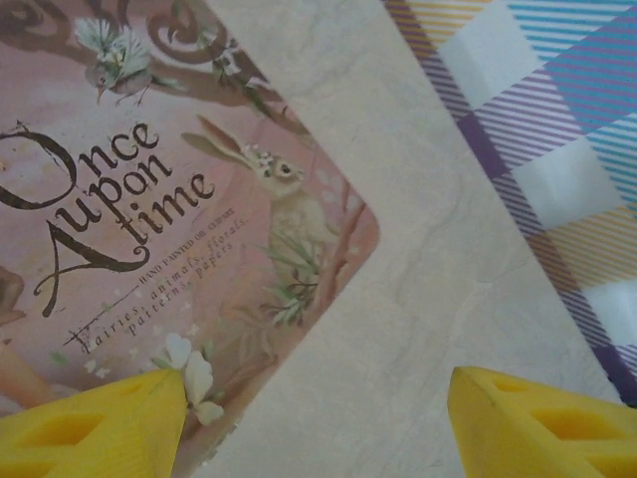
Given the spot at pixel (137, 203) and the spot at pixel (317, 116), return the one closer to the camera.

The spot at pixel (137, 203)

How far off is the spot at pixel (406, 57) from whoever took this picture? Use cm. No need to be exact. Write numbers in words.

Forty-two centimetres

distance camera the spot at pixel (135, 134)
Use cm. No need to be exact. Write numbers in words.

Fifteen centimetres

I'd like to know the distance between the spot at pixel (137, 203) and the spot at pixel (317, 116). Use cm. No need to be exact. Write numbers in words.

Twenty-one centimetres

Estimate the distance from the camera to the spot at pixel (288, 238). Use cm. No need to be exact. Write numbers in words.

Seventeen centimetres

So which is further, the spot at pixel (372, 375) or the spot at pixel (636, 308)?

The spot at pixel (636, 308)

